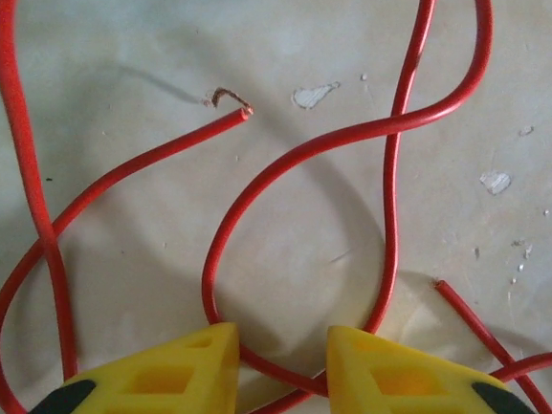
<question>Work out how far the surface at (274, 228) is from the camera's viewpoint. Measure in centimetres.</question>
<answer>9.8 cm.</answer>
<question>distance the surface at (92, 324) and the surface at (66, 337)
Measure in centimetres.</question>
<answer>Estimated: 0.7 cm.</answer>
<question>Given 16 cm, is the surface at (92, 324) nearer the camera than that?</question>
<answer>yes</answer>
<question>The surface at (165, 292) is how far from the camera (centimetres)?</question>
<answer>About 9.7 cm from the camera.</answer>
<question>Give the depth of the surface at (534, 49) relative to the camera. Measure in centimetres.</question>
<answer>10.0 cm or so.</answer>
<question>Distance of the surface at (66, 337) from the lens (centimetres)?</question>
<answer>9.5 cm or so.</answer>
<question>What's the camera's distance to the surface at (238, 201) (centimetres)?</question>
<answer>Close to 9.7 cm.</answer>
